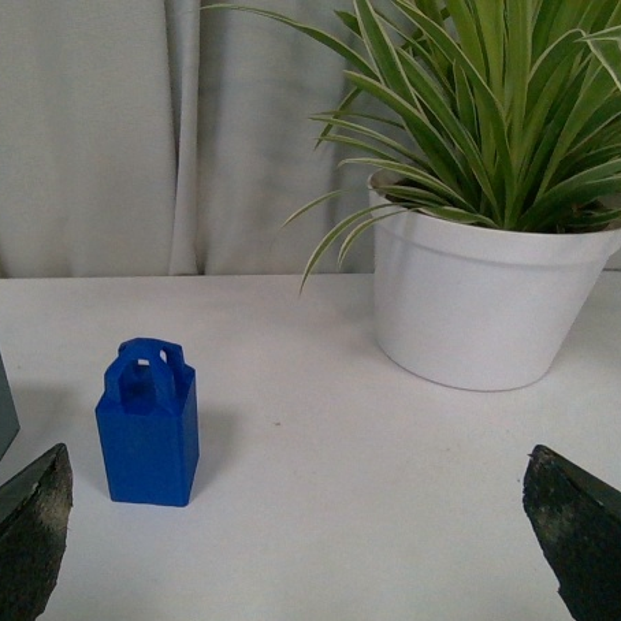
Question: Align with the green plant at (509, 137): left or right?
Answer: right

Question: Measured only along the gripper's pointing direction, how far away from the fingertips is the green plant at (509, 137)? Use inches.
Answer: 11.6

